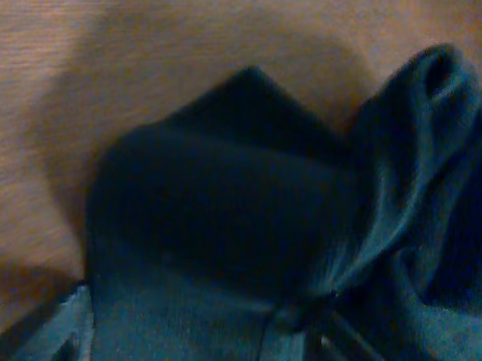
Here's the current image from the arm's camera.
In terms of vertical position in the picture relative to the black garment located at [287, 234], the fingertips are further down.
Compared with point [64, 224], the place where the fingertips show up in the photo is lower.
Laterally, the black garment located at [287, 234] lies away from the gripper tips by 0.02 metres to the right.
